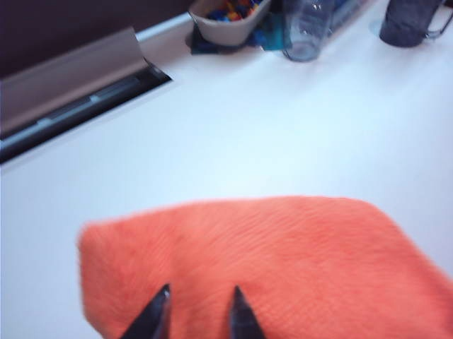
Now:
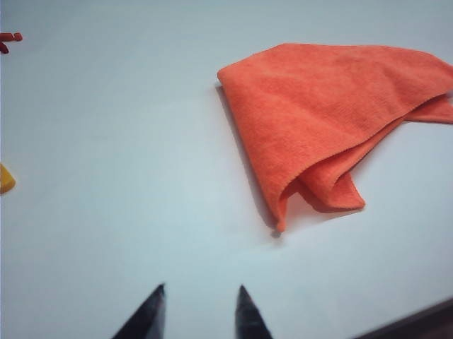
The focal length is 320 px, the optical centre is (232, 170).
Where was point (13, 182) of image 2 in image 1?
out of view
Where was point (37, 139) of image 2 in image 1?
out of view
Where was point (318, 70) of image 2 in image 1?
out of view
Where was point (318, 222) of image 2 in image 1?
out of view
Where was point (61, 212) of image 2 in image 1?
out of view
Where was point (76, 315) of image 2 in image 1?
out of view
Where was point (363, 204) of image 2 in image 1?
out of view
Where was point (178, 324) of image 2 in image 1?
out of view
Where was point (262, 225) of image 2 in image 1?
out of view
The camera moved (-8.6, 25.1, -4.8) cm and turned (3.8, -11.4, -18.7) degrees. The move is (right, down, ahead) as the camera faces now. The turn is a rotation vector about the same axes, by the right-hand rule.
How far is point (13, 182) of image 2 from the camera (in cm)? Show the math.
Same point in image 1: out of view, so can't triangulate
Depth ≈ 22.1 cm
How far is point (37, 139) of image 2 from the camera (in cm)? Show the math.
Same point in image 1: out of view, so can't triangulate
Depth ≈ 25.3 cm
